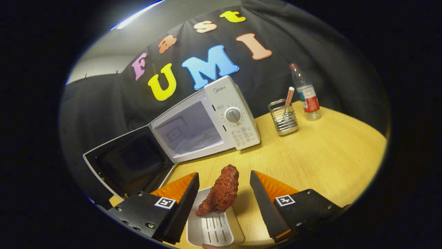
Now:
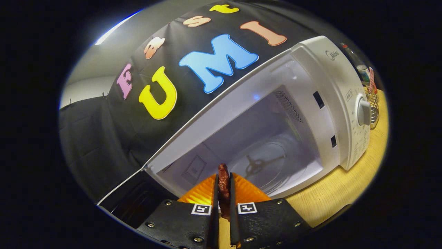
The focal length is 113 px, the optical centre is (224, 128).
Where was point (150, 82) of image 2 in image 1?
[159, 73]
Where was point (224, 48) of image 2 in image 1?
[216, 58]
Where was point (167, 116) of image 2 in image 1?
[166, 99]
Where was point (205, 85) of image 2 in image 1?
[195, 84]
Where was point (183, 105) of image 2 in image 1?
[178, 94]
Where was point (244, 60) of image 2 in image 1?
[227, 69]
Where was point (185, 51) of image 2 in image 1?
[189, 54]
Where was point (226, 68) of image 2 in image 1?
[212, 74]
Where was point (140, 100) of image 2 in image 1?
[148, 84]
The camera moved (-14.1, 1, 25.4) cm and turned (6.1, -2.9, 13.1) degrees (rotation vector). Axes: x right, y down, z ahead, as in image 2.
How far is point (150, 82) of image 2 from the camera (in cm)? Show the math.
Same point in image 1: (159, 73)
Lens distortion: too large to triangulate
Depth by eye ≈ 55.7 cm
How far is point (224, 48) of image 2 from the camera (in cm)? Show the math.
Same point in image 1: (216, 58)
Lens distortion: too large to triangulate
Depth by eye ≈ 43.6 cm
